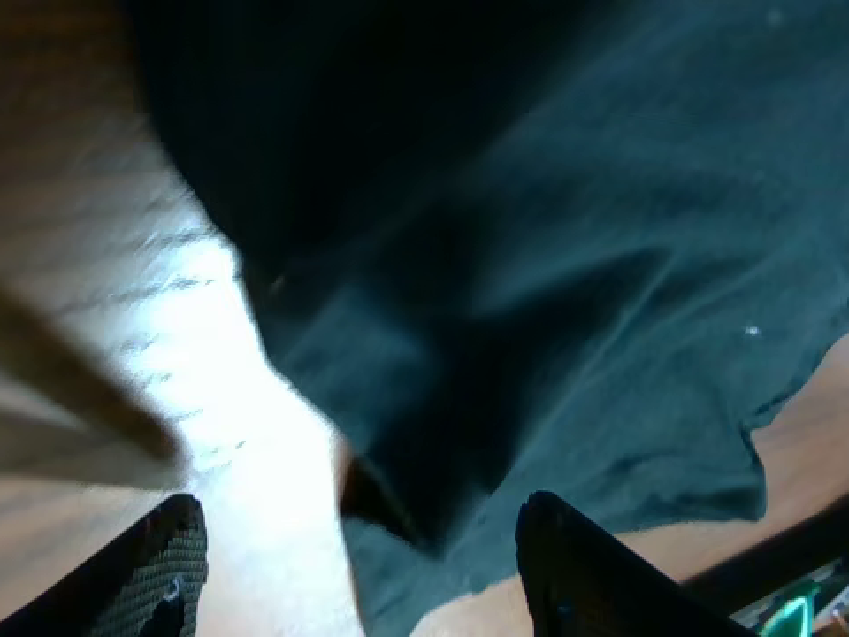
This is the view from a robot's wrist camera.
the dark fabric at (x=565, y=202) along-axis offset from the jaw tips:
2.0 centimeters
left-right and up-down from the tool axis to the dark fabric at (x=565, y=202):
right by 3.3 centimeters, up by 4.9 centimeters
